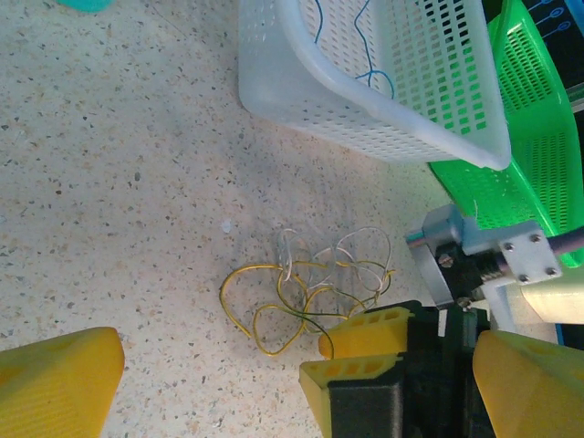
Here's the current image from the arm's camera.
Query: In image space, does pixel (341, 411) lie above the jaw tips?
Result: no
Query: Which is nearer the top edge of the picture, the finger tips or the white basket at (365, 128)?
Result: the white basket at (365, 128)
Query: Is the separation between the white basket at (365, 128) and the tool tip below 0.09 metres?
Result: no
